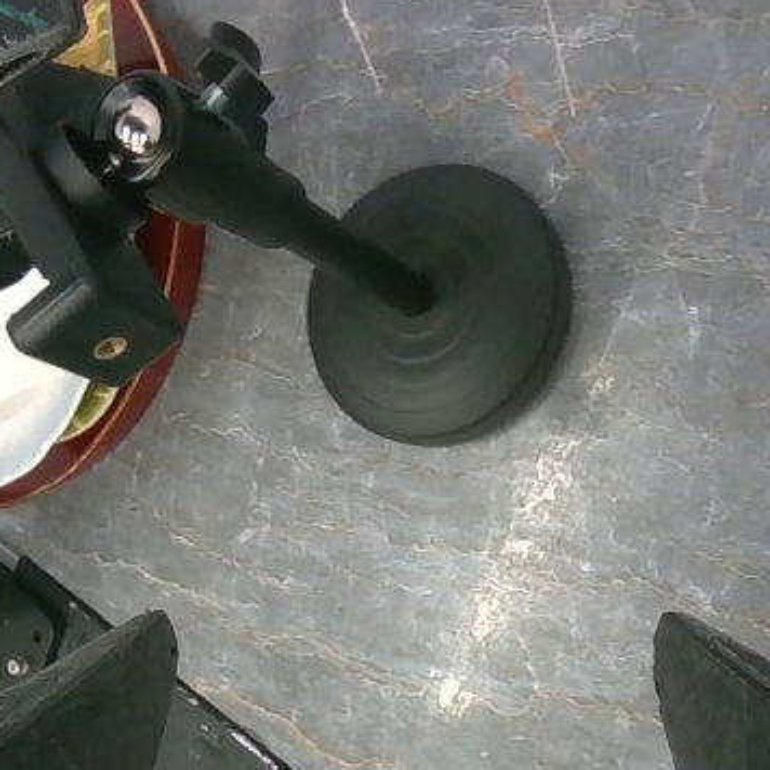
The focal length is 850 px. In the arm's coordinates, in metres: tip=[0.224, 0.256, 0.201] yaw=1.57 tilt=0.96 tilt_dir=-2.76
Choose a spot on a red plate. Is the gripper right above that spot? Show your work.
Red plate: pixel (171, 243)
Where the gripper would land: (652, 567)
Error right in the image ≈ -0.210 m
Error up in the image ≈ 0.145 m
Image right, in the arm's axes = (cos(yaw), sin(yaw)) = (cos(1.57), sin(1.57)) = (0.001, 1.000)
Image up, in the arm's axes = (-sin(yaw), cos(yaw)) = (-1.000, 0.001)
Move = error right × image right + error up × image up = -0.210 × (0.001, 1.000) + 0.145 × (-1.000, 0.001) = (-0.145, -0.210) m
New position = tip + move = (0.224, 0.256) + (-0.145, -0.210) = (0.079, 0.046) m
Distance to move = √((-0.145)² + (-0.210)²) = 0.255 m
Lined up (within 0.02 m)? 0.255 ≥ 0.02, so no
